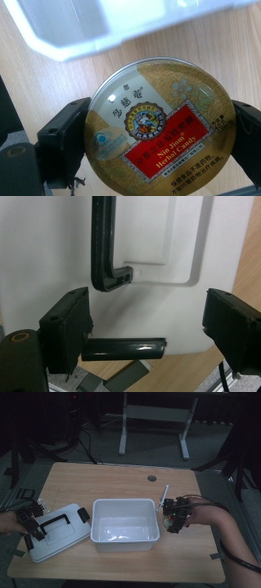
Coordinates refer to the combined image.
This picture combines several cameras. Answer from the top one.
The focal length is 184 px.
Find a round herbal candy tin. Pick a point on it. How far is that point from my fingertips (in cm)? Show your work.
Where the fingertips would meet: at (152, 112), depth ~ 11.2 cm
Round herbal candy tin: at (160, 128), depth ~ 7.9 cm
Forward = object depth - fingertip depth = 7.9 - 11.2 = -3.3 cm
Right of the fingertips ~ 0.1 cm
Down from the fingertips ~ 0.5 cm
Distance = sqrt(forward**2 + right**2 + down**2) = sqrt((-3.3)**2 + 0.1**2 + 0.5**2) = 3.3 cm
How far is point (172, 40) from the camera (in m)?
0.238
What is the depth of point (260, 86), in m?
0.268
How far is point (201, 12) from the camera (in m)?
0.233
